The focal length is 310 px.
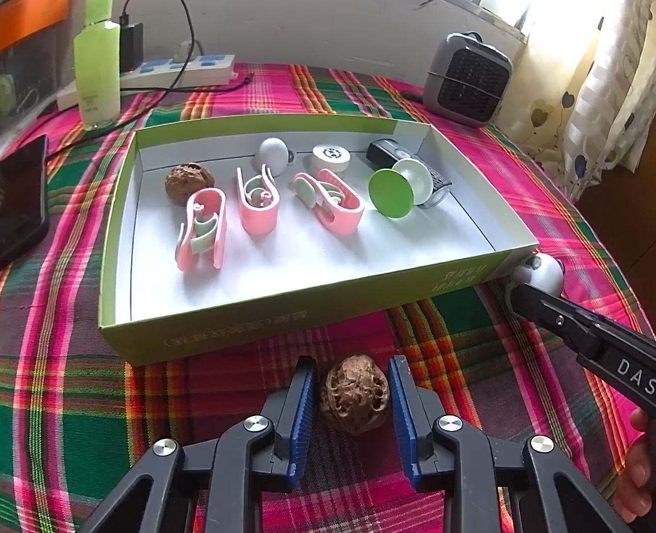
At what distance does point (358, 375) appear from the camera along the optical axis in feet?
0.341

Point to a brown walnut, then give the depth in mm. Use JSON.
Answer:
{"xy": [355, 393], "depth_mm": 100}

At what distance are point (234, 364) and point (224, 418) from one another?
24 millimetres

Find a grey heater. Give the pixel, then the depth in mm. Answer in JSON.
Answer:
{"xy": [468, 78], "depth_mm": 331}

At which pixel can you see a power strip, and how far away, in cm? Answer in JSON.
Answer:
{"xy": [207, 74], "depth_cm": 29.8}

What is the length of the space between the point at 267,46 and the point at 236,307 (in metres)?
0.539

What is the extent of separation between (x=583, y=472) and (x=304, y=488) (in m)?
0.167

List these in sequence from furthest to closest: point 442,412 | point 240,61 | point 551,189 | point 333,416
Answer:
1. point 240,61
2. point 551,189
3. point 333,416
4. point 442,412

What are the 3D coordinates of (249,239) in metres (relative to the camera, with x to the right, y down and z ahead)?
(-0.043, -0.015, 0.165)

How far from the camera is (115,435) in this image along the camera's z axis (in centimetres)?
8.9

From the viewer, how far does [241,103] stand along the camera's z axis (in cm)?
28.1

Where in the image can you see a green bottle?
[97, 73]

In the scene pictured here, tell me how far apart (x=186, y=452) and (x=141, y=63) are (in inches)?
18.13

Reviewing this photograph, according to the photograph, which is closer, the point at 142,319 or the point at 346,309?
the point at 142,319

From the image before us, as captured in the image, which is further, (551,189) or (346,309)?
(551,189)

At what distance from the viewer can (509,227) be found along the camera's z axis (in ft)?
0.605

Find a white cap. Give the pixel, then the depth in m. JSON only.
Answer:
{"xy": [330, 157], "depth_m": 0.198}

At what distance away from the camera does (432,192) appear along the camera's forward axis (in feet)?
0.638

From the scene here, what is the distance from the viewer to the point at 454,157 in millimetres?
228

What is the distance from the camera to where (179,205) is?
0.554 feet

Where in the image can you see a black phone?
(15, 208)

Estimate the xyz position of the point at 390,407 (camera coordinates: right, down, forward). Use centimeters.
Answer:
(2.3, 5.3, 10.5)

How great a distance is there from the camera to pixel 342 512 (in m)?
0.090
